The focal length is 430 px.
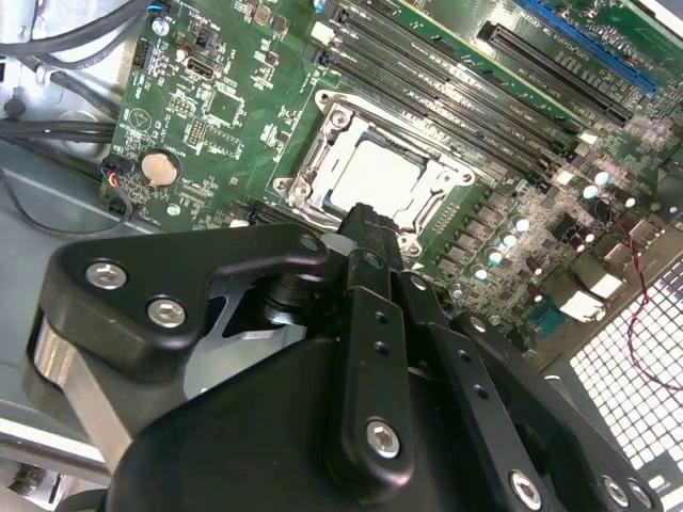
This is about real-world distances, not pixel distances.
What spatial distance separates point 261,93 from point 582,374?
0.824 ft

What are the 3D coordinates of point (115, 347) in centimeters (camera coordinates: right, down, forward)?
(-3.4, 1.4, 6.5)

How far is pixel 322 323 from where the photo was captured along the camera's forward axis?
0.11 meters

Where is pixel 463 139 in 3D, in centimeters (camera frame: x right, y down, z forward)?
(6.9, -6.4, 23.5)

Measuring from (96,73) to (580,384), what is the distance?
1.106 ft

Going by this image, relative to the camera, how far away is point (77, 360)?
0.219 feet

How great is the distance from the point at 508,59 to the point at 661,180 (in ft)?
0.40

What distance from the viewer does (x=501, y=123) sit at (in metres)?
0.23

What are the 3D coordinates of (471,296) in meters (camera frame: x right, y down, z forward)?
(0.090, 0.029, 0.291)

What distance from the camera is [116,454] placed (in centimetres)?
6.1

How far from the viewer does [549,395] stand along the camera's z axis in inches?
3.89

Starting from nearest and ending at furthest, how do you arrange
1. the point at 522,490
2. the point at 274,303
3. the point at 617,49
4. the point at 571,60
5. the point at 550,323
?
1. the point at 522,490
2. the point at 274,303
3. the point at 617,49
4. the point at 571,60
5. the point at 550,323

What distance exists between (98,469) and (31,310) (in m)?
0.08

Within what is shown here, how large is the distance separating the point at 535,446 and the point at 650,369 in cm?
18.0

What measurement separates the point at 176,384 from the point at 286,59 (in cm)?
19.1

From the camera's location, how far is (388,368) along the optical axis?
0.252 feet

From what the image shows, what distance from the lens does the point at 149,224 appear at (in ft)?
0.88

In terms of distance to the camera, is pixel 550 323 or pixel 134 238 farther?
pixel 550 323

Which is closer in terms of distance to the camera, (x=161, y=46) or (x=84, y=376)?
(x=84, y=376)

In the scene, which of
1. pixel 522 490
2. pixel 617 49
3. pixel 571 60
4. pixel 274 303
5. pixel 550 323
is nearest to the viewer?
pixel 522 490

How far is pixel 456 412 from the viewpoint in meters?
0.08

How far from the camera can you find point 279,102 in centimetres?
22.8

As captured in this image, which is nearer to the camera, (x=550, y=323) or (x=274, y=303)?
(x=274, y=303)
